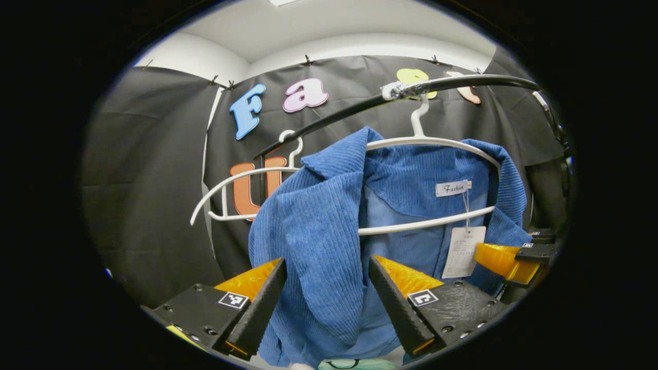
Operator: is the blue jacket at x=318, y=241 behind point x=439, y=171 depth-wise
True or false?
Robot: false
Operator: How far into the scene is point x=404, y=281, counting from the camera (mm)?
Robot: 84 mm
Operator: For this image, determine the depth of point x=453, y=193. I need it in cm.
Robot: 14.7 cm
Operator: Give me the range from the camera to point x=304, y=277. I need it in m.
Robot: 0.105 m
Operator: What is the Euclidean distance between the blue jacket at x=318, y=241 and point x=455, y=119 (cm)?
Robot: 73.6 cm
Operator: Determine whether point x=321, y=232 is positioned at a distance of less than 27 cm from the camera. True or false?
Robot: true
